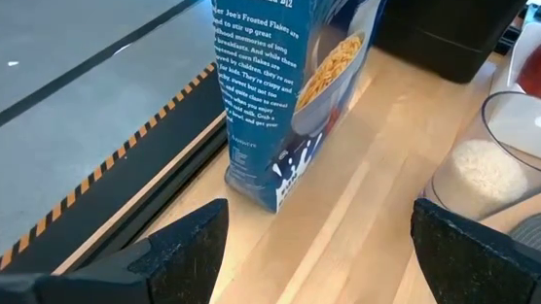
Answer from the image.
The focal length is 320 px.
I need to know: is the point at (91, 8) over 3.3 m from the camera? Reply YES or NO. NO
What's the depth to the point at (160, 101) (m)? around 1.500 m
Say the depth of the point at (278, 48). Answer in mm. around 176 mm
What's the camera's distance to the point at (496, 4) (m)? around 0.393 m
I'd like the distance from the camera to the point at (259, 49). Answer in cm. around 18.1 cm
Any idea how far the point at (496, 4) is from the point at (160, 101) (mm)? around 1371 mm
